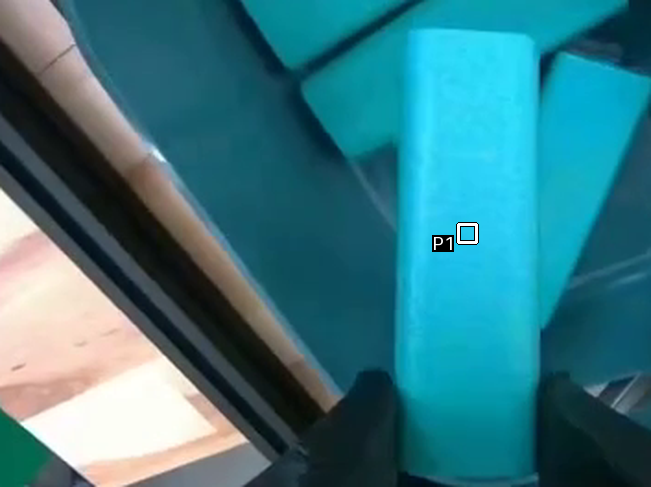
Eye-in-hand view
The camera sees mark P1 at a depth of 3.8 in.
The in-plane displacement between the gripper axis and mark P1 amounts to 0.0 in left and 1.2 in up.
